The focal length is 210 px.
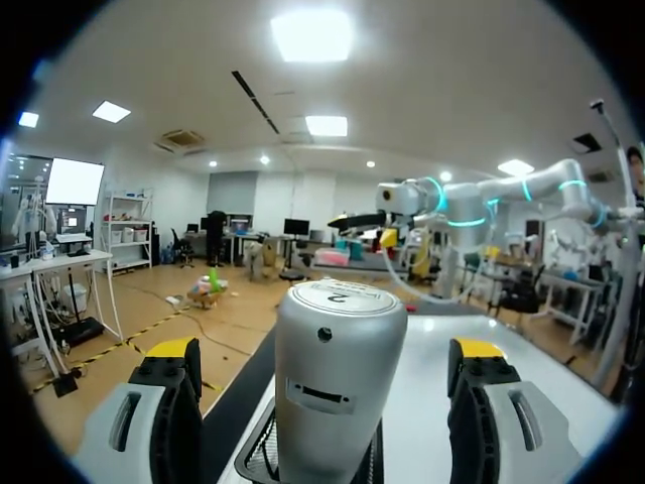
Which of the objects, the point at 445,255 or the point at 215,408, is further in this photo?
the point at 445,255

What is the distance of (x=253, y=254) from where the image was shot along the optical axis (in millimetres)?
3479

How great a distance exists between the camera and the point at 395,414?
20.4cm

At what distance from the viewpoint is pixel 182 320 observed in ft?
5.786

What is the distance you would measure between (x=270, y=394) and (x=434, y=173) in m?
5.254

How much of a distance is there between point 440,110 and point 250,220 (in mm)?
4796

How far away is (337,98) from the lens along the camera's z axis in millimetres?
2158

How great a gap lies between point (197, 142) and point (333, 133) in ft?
8.725

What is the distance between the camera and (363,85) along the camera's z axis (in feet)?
6.039

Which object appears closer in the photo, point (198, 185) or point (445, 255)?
point (445, 255)

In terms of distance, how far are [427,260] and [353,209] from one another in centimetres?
218.0

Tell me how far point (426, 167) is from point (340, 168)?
2037 millimetres

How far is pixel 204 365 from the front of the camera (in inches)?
46.88

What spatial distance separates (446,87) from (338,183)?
12.321 feet

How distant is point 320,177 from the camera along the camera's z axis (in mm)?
5126

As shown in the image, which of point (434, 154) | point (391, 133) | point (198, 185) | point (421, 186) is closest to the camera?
point (421, 186)

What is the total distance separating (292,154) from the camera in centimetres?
409.4

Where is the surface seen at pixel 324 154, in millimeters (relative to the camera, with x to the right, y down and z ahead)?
(-70, -1915, 4028)

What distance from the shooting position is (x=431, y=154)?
134.11 inches

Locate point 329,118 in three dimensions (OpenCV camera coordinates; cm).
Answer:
(2.3, -186.9, 264.1)

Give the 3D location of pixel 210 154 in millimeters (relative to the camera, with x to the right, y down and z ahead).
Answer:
(-2562, -2070, 3831)

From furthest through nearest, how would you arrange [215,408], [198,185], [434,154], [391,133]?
[198,185] → [434,154] → [391,133] → [215,408]

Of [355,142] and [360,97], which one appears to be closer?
[360,97]
